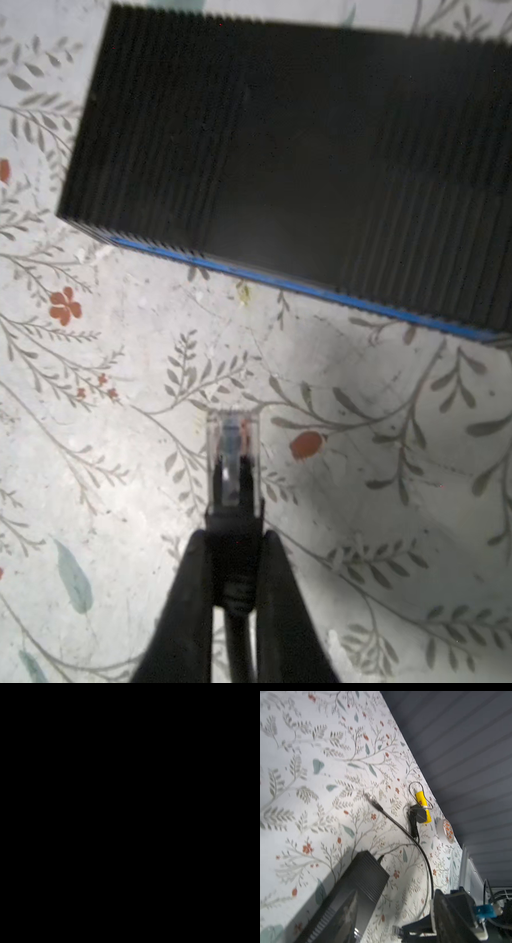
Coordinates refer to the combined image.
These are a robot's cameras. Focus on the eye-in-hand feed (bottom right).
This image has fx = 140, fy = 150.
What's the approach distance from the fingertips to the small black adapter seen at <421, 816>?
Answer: 30.5 cm.
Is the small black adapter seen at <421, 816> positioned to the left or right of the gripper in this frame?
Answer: Right.
